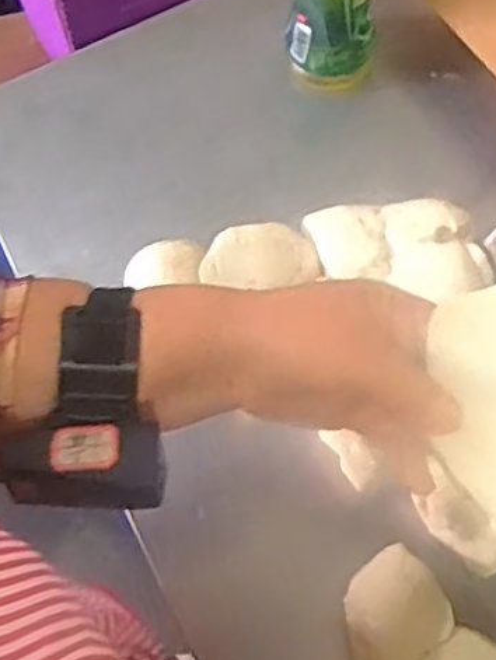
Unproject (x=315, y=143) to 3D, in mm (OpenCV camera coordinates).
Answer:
(53, -147, 655)

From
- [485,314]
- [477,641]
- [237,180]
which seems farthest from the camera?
[237,180]

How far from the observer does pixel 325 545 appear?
60.6 centimetres

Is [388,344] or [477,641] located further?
[477,641]

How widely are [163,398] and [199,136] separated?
32.5 cm

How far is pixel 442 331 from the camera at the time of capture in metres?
0.369

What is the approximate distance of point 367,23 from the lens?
23.96 inches

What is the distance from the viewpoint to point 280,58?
0.667 metres

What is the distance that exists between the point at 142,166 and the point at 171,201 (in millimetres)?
39

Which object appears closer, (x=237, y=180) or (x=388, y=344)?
(x=388, y=344)

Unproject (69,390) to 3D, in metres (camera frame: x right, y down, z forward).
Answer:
(-0.081, 0.027, 0.385)

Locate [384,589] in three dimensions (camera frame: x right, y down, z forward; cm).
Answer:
(7.8, 14.6, 50.3)

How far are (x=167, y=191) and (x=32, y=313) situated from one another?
28.5 centimetres

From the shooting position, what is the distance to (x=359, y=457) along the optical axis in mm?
521

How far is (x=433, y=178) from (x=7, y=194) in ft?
1.057

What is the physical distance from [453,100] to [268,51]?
0.154 metres

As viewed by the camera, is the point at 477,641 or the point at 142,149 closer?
the point at 477,641

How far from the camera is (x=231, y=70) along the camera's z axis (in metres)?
0.675

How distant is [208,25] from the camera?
0.686m

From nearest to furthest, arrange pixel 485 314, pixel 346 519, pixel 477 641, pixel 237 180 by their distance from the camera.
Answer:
pixel 485 314 < pixel 477 641 < pixel 346 519 < pixel 237 180

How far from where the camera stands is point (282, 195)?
643mm

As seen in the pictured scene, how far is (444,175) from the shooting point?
62.9 cm

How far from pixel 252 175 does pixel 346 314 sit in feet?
0.986
